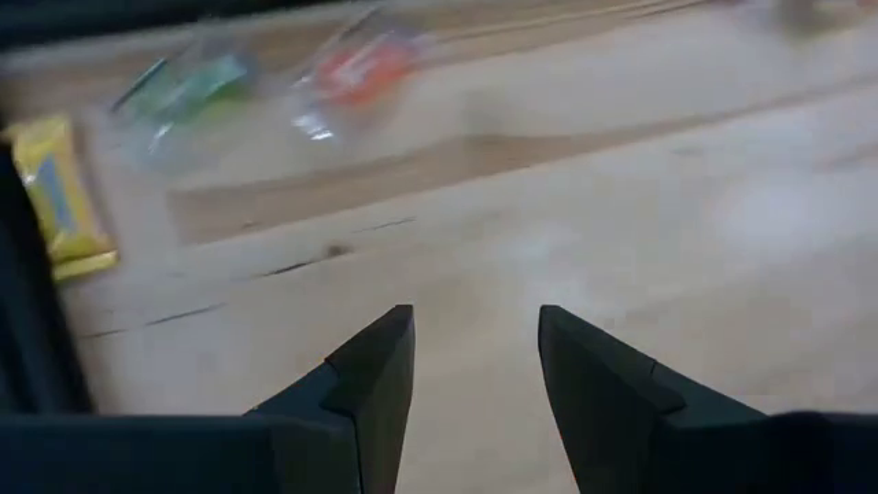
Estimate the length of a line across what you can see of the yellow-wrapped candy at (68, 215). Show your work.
Actual span ≈ 6.5 cm
Opposite edges: (35, 121), (88, 272)
Span in the image = √((88 − 35)² + (272 − 121)²) = 160 px
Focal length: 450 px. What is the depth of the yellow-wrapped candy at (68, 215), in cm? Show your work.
Depth = focal length × actual span ÷ span in the image = 450 × 6.5 ÷ 160 = 18.3 cm
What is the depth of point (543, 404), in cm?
23.2
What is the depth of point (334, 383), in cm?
6.6
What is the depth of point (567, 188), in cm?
23.2
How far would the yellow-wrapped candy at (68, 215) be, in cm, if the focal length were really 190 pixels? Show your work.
Depth = focal length × actual span ÷ span in the image = 190 × 6.5 ÷ 160 = 7.7 cm
